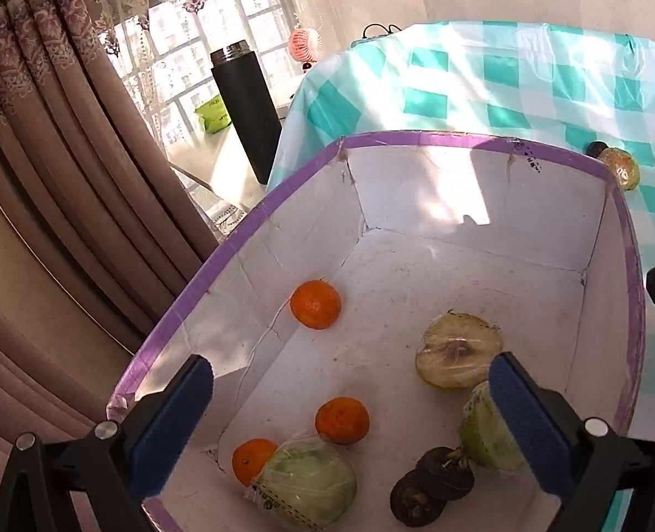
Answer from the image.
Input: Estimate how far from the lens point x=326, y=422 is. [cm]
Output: 21.3cm
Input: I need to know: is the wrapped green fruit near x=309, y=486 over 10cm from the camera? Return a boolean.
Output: true
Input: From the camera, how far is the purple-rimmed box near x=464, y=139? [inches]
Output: 9.8in
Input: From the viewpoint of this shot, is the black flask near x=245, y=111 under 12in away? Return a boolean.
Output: false
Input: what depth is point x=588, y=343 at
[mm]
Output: 182mm
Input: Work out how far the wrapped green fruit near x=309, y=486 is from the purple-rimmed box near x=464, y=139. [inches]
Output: 11.1in
